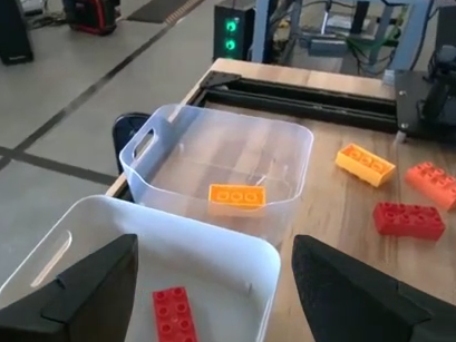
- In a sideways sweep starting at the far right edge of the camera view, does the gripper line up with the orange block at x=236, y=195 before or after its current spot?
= before
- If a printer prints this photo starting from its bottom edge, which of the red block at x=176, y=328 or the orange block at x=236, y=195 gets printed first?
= the red block
